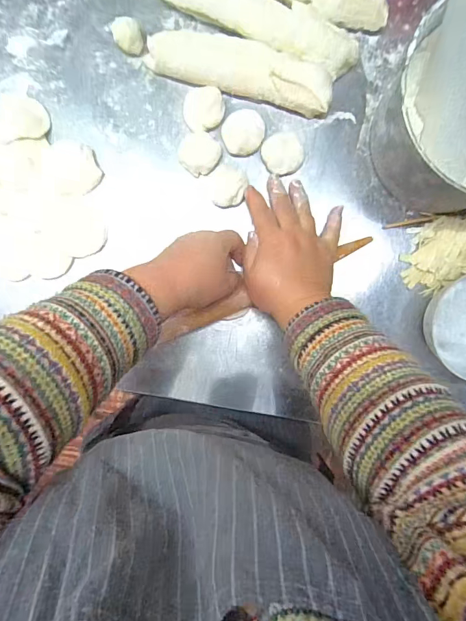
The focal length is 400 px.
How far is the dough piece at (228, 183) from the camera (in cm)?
43.5
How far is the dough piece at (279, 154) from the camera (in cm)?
42.8
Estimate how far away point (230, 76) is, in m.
0.398
